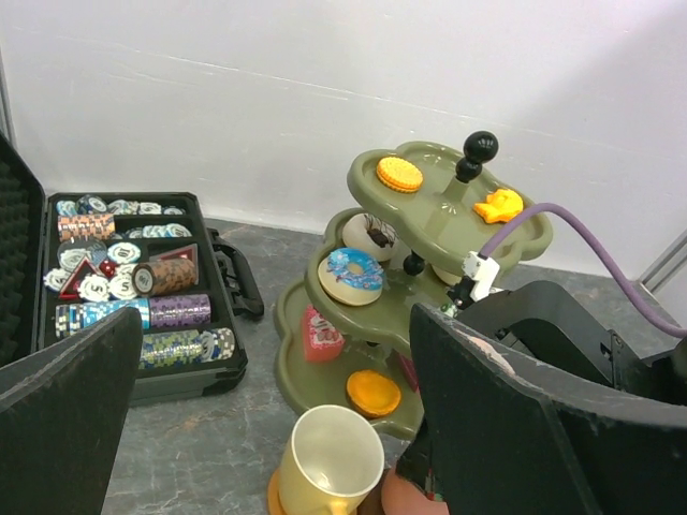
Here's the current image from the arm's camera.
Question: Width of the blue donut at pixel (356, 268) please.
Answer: 0.060 m

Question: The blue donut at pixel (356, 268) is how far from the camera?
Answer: 0.487 m

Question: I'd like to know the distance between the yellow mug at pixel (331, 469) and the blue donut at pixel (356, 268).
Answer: 0.198 m

